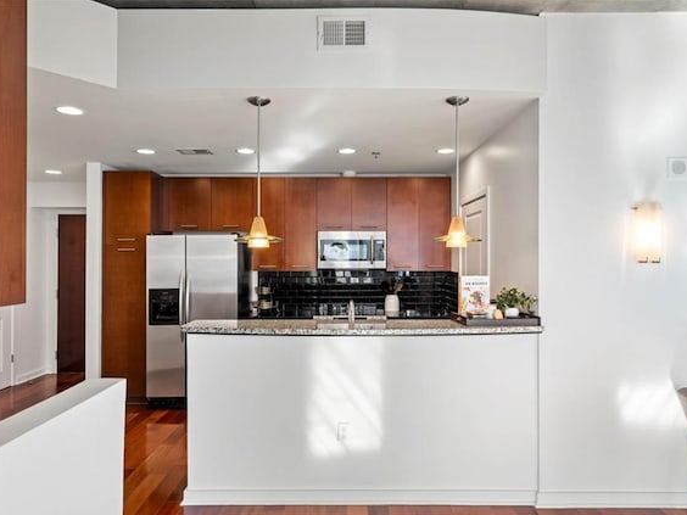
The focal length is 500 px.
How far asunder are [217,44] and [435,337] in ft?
6.77

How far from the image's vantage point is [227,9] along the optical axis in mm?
2798

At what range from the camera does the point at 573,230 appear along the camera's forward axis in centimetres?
291

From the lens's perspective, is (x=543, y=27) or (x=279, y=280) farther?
(x=279, y=280)

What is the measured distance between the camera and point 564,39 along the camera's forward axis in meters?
2.88

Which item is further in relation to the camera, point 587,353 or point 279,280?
point 279,280

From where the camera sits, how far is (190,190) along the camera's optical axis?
545cm

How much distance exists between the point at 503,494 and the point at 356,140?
2701 mm

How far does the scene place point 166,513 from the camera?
287 cm

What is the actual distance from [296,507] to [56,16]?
2.93 meters

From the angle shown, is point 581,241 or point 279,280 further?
point 279,280

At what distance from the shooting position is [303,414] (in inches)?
117

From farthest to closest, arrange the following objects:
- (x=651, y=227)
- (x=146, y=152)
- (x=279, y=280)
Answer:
(x=279, y=280), (x=146, y=152), (x=651, y=227)

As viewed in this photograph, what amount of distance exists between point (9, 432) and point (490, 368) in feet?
7.96

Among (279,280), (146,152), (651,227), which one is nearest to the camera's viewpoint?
(651,227)

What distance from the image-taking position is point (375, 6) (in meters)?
2.79

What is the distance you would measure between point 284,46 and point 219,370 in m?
1.88

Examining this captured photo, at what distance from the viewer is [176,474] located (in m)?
3.40

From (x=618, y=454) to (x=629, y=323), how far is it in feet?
2.53

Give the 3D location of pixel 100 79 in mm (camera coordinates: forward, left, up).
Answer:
(2711, 1300, 952)

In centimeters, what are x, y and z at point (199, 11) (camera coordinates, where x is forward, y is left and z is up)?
(274, 78, 133)

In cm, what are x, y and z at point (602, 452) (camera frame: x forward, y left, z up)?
(290, -151, -114)

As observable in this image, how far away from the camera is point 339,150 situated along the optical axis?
14.3 feet
